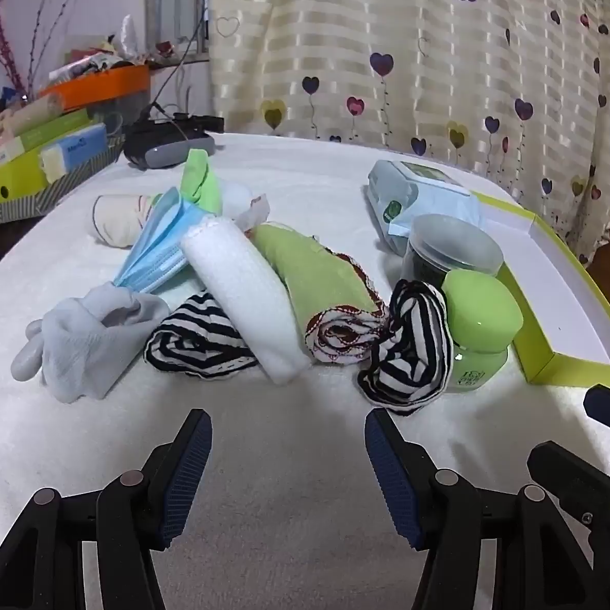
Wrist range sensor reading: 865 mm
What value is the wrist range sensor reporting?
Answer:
The wrist range sensor is reporting 865 mm.
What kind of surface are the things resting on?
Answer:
They are resting on a soft-looking white surface.
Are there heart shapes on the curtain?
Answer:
Yes, there are.
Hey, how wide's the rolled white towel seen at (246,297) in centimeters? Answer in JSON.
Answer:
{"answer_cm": 3.5}
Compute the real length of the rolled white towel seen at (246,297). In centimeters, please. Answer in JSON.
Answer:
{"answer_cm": 10.0}
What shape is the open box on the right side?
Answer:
Rectangular and shallow
